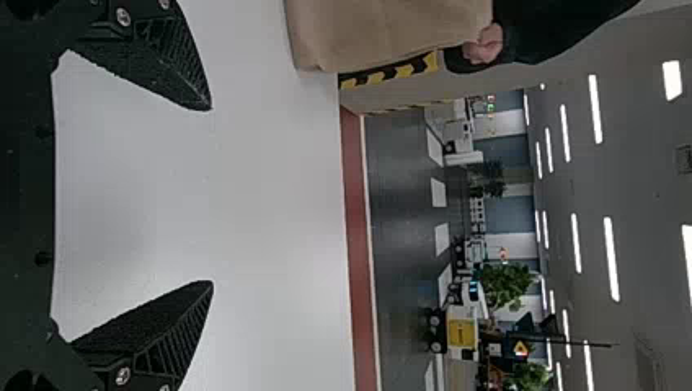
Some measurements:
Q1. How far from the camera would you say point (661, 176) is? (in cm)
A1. 363.8 cm

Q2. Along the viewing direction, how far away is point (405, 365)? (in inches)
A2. 153.0 in

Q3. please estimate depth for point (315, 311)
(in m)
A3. 0.484 m

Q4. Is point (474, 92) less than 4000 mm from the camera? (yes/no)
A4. Yes

